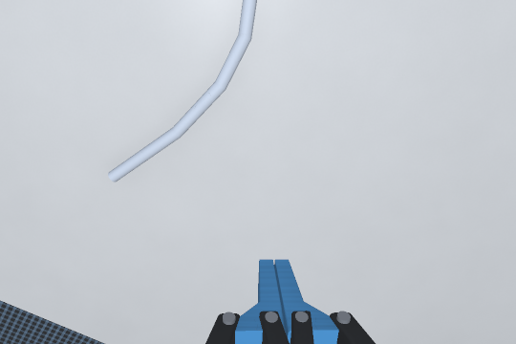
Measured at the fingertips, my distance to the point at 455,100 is 12.2 centimeters.
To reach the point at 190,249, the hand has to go left.
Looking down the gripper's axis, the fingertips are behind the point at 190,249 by 4.6 centimeters.
